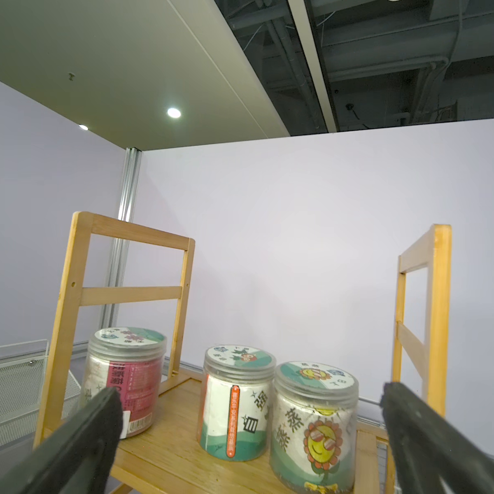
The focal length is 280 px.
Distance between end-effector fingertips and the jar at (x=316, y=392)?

7.2 inches.

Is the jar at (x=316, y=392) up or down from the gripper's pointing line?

Down.

